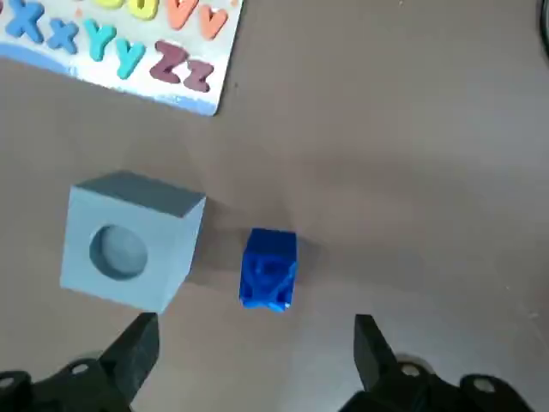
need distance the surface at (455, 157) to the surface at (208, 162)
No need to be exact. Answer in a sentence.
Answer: The segment joining the surface at (455, 157) and the surface at (208, 162) has a length of 24 cm.
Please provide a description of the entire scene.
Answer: A light blue block with a round recess in its face and a smaller, deep blue block rest on a plain brownish-grey surface. Part of a white and blue board bearing colourful raised letters is visible at the upper left. Two black gripper fingers extend into view from the bottom edge.
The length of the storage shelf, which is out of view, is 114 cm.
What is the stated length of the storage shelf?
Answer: 114 cm.
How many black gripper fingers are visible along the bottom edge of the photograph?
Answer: Two gripper fingers.
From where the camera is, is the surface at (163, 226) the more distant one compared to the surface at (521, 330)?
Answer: no
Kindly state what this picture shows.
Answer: The picture shows two blue blocks and part of a colourful alphabet board on a brownish-grey surface, viewed from above a black gripper.
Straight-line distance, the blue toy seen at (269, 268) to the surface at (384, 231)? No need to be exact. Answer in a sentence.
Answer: A straight line from the blue toy seen at (269, 268) to the surface at (384, 231) would be 13 cm long.
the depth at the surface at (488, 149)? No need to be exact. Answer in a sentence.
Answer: The estimated depth of the surface at (488, 149) from the camera is 31 cm.
